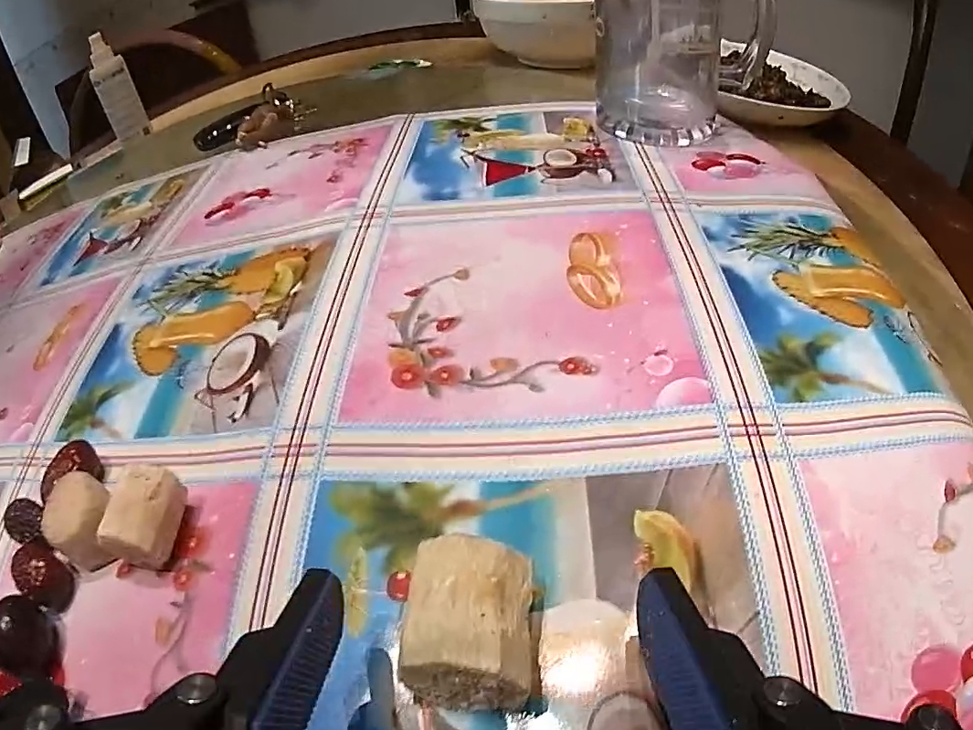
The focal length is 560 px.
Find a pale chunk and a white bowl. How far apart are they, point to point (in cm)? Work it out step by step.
Pale chunk: pixel (465, 654), depth: about 11.2 cm
White bowl: pixel (541, 23), depth: about 40.0 cm
Offset in the image plane: about 41.8 cm
Depth offset = 40.0 - 11.2 = 28.8 cm
Distance = sqrt(offset in the image plane^2 + depth offset^2) = sqrt(41.8^2 + 28.8^2) = 50.8 cm
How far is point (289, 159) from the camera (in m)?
0.338
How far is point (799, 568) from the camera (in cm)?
13.7
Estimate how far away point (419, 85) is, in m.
0.415
